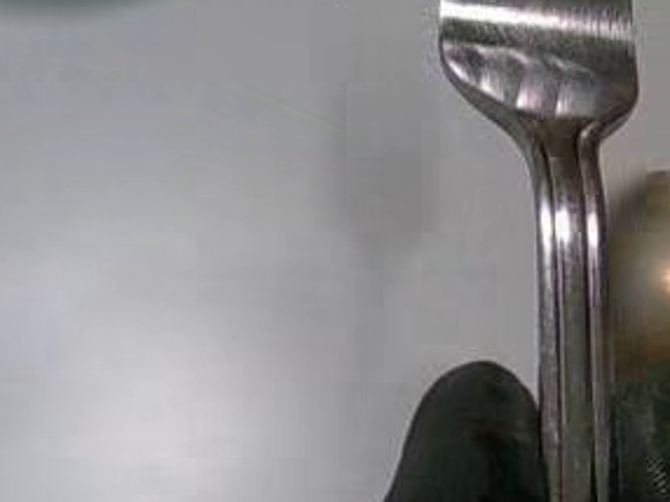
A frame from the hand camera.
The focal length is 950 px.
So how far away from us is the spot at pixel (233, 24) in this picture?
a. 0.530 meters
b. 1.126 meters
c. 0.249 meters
c.
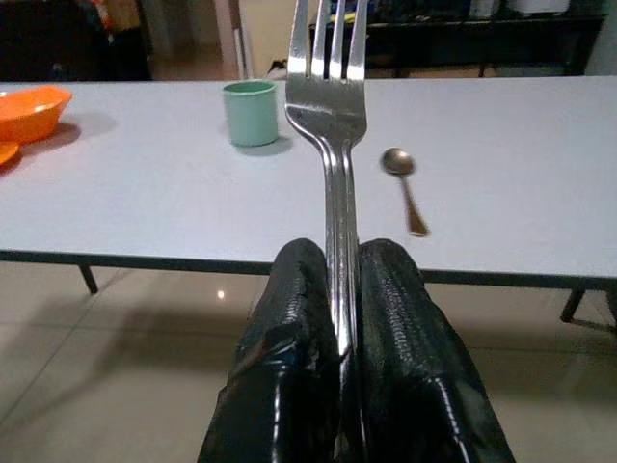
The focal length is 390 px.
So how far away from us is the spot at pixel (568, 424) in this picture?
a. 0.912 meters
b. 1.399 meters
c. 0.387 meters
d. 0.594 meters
a.
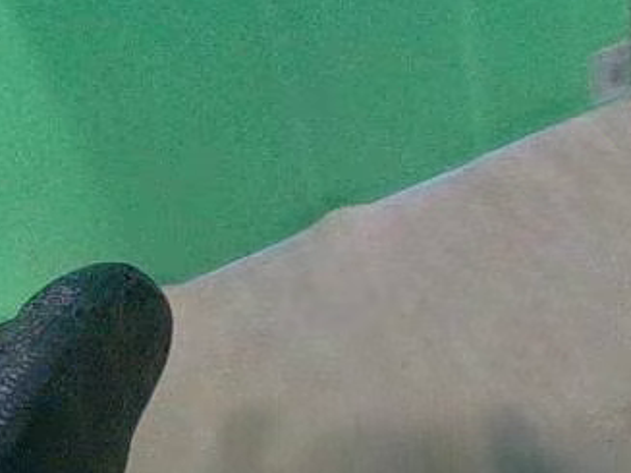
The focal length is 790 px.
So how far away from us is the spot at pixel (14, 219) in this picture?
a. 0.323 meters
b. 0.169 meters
a.
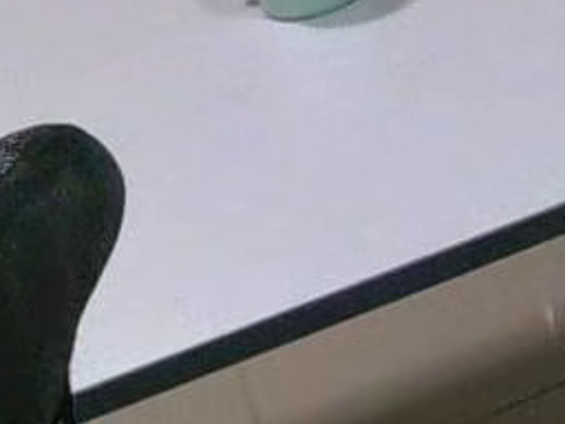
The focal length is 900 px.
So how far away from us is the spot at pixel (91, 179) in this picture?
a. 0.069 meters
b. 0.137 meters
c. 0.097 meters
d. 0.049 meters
c.
